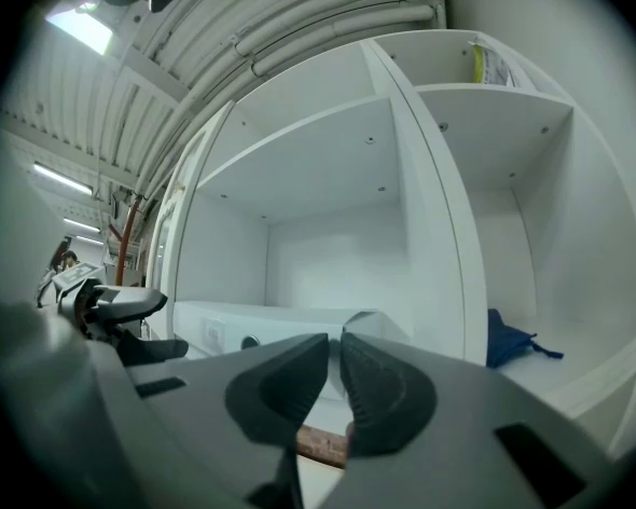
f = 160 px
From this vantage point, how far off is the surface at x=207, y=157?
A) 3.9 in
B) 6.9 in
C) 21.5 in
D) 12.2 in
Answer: D
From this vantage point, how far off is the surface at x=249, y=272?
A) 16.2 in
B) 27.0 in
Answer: A
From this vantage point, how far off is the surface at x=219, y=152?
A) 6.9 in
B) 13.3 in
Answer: B
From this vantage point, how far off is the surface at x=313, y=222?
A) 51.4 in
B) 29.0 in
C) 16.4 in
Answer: C
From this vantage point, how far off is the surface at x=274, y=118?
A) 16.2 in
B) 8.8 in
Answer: A
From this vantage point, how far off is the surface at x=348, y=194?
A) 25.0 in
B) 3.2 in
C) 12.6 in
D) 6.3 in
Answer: C
